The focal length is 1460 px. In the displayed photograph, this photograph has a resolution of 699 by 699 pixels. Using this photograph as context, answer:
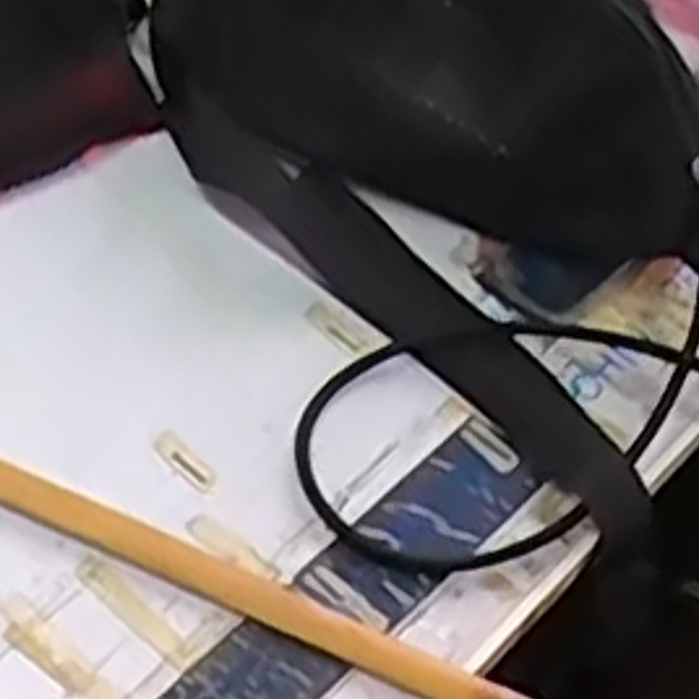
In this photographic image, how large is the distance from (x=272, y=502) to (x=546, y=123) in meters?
0.191

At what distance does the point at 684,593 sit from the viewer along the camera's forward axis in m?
0.692

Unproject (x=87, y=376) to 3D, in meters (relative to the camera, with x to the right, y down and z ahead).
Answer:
(-0.100, 0.011, 0.562)

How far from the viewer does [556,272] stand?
1.941 ft

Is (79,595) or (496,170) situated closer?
(79,595)

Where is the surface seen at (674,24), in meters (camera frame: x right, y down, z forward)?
(0.148, -0.147, 0.684)

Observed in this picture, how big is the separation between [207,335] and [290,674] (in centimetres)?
14.3

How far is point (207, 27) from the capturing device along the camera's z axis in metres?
0.599

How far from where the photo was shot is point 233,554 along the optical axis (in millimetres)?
519

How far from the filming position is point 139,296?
0.574 m

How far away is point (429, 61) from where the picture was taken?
0.596 metres

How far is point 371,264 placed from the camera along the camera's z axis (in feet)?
1.941

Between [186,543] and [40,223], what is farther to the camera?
[40,223]

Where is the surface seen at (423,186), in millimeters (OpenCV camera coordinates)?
(30, -64, 596)

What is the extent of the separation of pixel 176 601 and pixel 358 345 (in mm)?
130

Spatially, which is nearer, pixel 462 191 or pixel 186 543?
pixel 186 543

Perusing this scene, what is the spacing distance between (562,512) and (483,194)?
0.136 meters

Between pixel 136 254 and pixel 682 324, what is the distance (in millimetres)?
216

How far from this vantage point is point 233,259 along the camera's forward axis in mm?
600

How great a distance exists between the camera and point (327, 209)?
0.599 meters

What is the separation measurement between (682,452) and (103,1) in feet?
0.999
